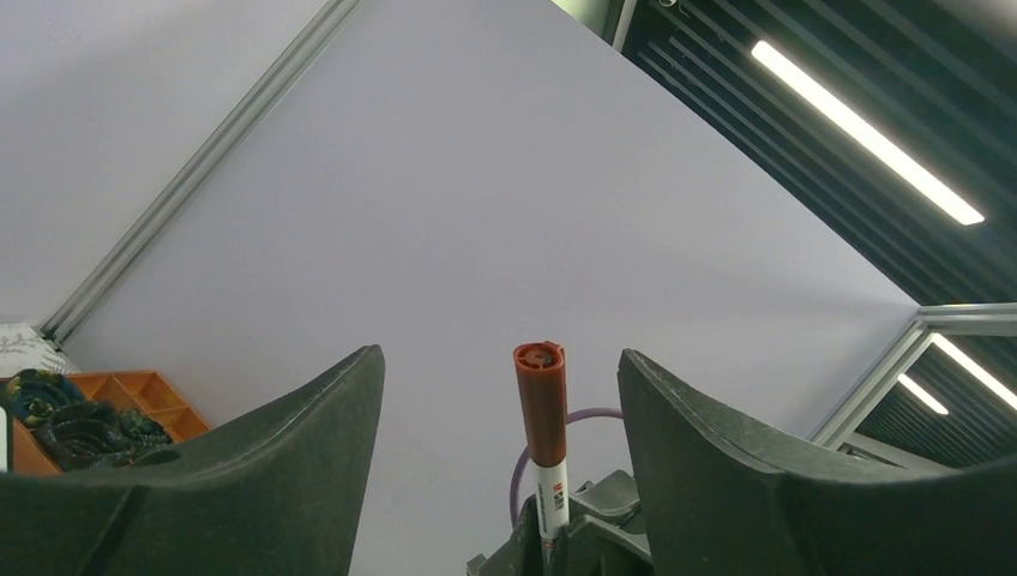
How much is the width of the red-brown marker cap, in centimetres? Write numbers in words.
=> one centimetre
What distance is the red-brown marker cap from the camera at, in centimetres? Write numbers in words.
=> thirteen centimetres
